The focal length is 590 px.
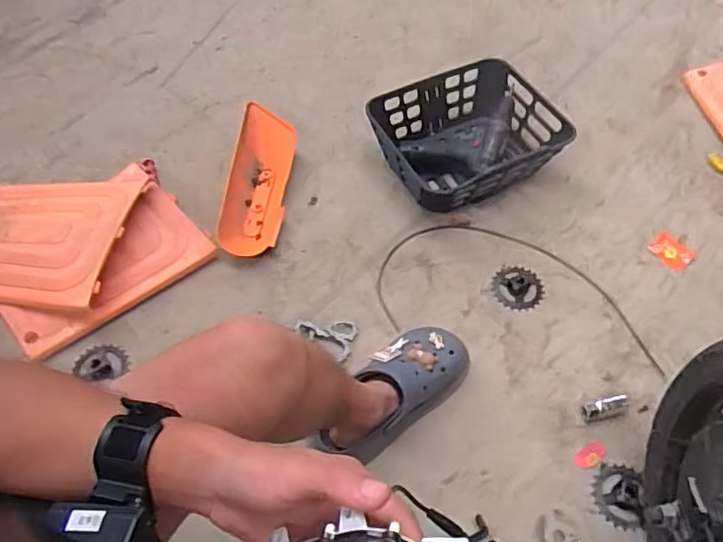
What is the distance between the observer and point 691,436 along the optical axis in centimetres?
72.5

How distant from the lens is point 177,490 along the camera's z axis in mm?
364

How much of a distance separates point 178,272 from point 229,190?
208mm

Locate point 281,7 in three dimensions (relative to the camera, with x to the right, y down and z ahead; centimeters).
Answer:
(-19.8, -65.3, 145.9)

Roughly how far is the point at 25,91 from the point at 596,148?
1221 mm

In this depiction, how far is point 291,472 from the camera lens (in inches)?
12.48

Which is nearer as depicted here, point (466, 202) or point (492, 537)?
point (492, 537)

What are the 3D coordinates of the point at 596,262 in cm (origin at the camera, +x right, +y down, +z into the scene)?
(41.7, -1.5, 104.8)

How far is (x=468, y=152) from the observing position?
1.12 metres

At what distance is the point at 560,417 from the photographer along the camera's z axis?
88.5 cm

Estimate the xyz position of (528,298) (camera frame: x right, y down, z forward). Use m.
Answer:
(0.282, 0.046, 0.999)

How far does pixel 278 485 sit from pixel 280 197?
81.8cm

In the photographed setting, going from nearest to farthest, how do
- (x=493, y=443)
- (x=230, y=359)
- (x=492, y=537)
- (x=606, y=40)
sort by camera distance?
1. (x=230, y=359)
2. (x=492, y=537)
3. (x=493, y=443)
4. (x=606, y=40)

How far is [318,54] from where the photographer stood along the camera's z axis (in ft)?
4.45

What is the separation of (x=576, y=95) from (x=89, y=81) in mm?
1072

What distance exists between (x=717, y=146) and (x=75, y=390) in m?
1.23

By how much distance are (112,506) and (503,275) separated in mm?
785

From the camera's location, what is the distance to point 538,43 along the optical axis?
1.36 m

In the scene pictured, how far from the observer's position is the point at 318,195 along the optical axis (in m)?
1.10

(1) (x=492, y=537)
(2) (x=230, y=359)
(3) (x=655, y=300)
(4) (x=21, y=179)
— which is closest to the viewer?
(2) (x=230, y=359)

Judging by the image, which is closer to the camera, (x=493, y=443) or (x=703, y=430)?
(x=703, y=430)

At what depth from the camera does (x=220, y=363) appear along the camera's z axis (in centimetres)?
44.3

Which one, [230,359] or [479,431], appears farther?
[479,431]
